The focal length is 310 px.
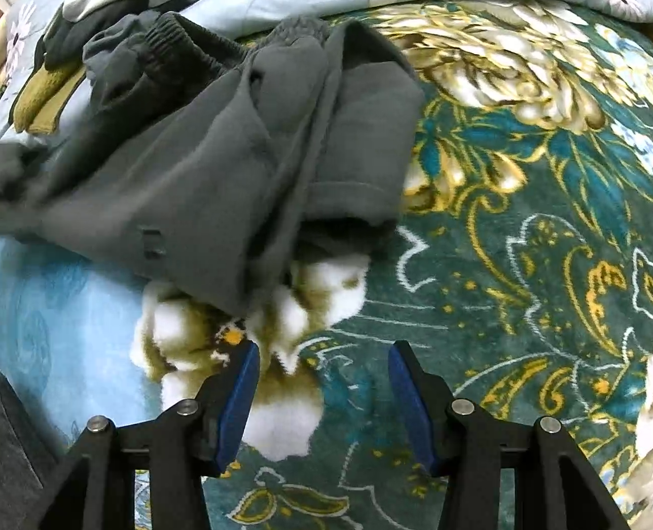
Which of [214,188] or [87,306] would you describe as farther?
[87,306]

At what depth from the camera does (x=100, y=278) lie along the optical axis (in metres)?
0.21

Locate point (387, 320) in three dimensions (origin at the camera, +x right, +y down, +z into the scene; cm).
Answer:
(3.1, 2.9, 15.6)

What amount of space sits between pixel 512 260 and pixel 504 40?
241 millimetres

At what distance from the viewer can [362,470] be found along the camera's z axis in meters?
0.13

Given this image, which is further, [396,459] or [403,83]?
[403,83]

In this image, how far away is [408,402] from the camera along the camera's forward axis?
90 millimetres

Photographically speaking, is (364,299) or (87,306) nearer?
(364,299)

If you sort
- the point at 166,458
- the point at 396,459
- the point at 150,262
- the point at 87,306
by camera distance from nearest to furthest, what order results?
1. the point at 166,458
2. the point at 396,459
3. the point at 150,262
4. the point at 87,306

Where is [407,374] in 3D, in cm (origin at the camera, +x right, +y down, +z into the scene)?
(2.7, 3.6, 9.6)

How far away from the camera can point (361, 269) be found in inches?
6.58

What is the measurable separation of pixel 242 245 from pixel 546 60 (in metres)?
0.32

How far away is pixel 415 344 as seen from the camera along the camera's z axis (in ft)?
0.49

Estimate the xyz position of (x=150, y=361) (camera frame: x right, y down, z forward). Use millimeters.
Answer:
(-117, 64, 176)

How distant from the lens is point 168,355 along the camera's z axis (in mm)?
174

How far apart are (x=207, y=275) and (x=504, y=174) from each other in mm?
182

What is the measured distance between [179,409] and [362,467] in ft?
0.35

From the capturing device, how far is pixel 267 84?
132mm

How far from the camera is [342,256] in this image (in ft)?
0.56

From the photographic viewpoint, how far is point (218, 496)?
14.0 cm

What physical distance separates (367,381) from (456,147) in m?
0.15

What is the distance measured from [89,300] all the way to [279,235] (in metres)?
0.20

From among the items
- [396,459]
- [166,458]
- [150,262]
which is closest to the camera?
[166,458]
